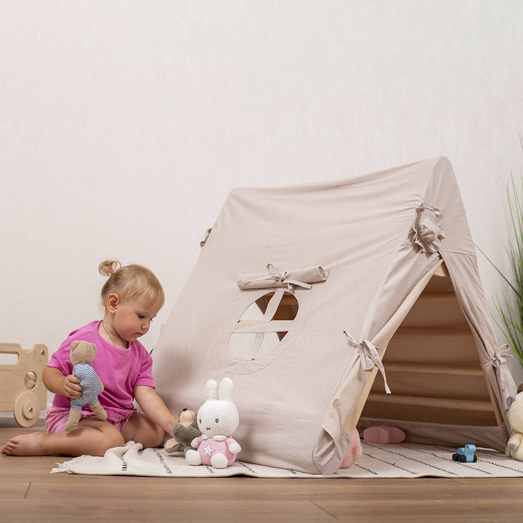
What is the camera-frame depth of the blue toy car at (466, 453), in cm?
138.5
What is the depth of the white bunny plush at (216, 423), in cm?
122.8
